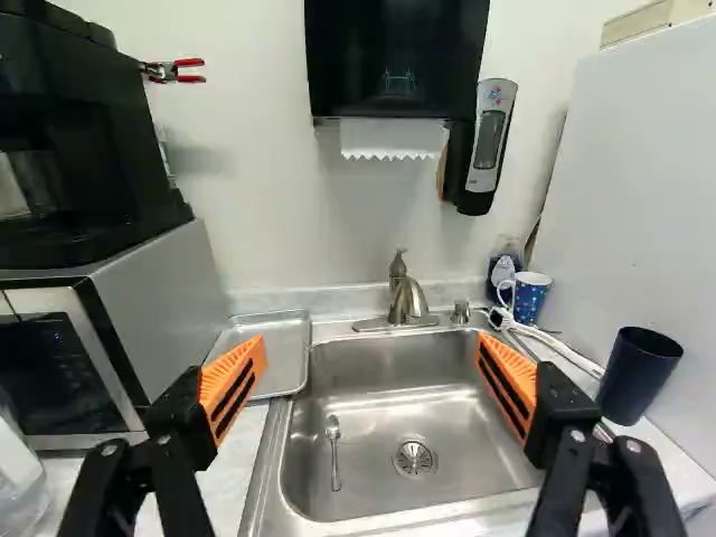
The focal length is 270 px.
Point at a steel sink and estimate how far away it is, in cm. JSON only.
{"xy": [385, 449], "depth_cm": 67.0}
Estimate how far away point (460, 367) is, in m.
0.797
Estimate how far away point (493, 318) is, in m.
0.764
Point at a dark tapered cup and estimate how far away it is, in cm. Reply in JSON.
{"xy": [639, 375], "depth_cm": 43.6}
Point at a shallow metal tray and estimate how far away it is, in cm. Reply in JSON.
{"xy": [273, 339], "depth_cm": 72.3}
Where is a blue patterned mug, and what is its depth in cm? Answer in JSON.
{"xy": [529, 298], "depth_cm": 72.4}
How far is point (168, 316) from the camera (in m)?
0.489
